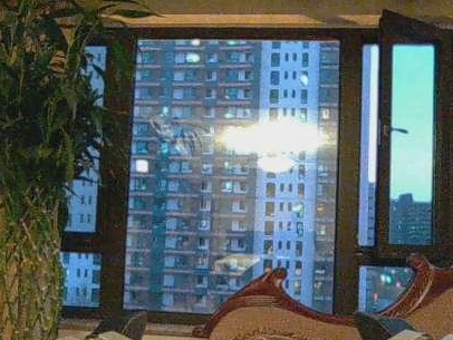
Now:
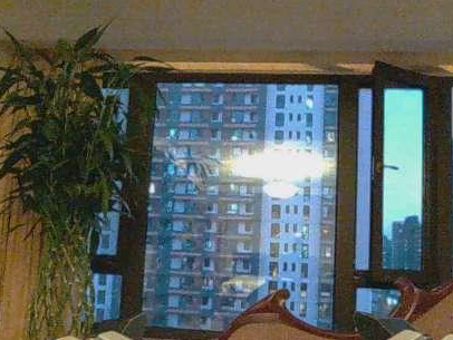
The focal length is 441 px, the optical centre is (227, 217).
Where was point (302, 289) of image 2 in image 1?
[297, 267]
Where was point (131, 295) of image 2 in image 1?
[112, 275]
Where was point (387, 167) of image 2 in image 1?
[396, 131]
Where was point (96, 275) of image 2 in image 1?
[73, 254]
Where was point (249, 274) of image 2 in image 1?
[244, 253]
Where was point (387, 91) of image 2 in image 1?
[396, 47]
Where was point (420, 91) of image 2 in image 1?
[431, 47]
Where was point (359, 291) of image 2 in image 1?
[363, 269]
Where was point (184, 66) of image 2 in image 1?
[165, 15]
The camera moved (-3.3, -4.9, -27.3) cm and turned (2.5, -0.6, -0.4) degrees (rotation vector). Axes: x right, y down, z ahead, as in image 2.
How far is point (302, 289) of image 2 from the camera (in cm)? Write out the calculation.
Match in image 1: (297, 267)
Lens distortion: small
With the camera's turn undone = (297, 267) rotated by (-2.5, 0.6, 0.4) degrees = (302, 287)
Disparity in y = 287 − 289 = -2 px, too small to triangulate
Estimated depth ≈ 278.4 cm
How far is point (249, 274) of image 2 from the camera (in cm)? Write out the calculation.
Match in image 1: (244, 253)
Lens distortion: small
With the camera's turn undone = (244, 253) rotated by (-2.5, 0.6, 0.4) degrees = (248, 273)
Disparity in x = 248 − 249 = -1 px, too small to triangulate
Estimated depth ≈ 281.3 cm
